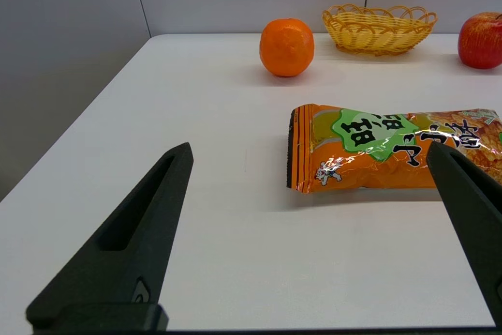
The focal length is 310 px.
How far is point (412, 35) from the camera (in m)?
0.473
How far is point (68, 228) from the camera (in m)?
0.248
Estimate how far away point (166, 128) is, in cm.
35.4
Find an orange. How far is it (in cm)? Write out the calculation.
Location: (287, 38)
Endpoints: (287, 18), (287, 76)
Size in pixels = 76 - 18 = 58 px
True size ≈ 7.4 cm
Depth = focal length × true size / size in pixels = 310 × 7.4 / 58 = 39.6 cm
